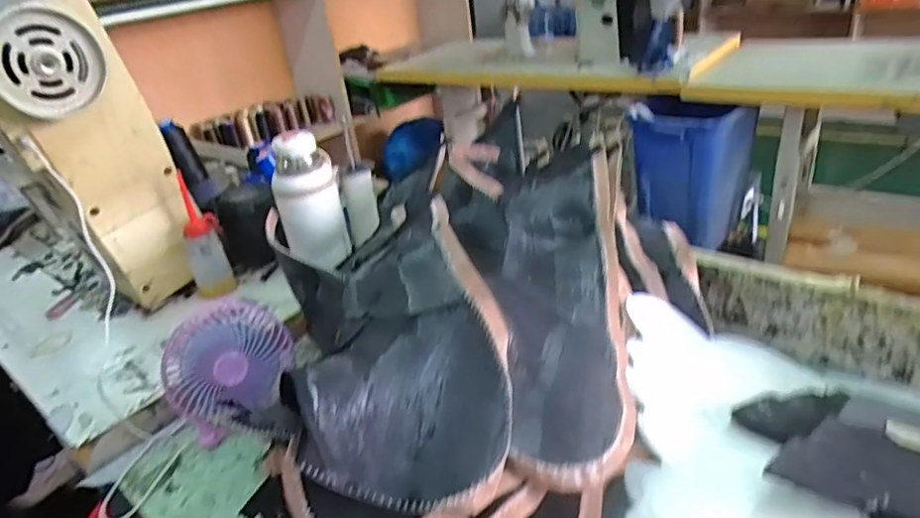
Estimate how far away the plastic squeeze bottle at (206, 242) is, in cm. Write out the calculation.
Edge pixels: (178, 170), (220, 296)
True size ≈ 19.2 cm
Apparent size = √((220 - 178)² + (296 - 170)²) = 133 px
Focal length ≈ 590 px
Distance from the camera = focal length × true size / apparent size = 590 × 19.2 / 133 = 85.2 cm
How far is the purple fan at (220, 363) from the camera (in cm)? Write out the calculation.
Edge pixels: (217, 302), (217, 443)
True size ≈ 15.6 cm
Apparent size = 443 - 302 = 141 px
Distance from the camera = focal length × true size / apparent size = 590 × 15.6 / 141 = 65.3 cm
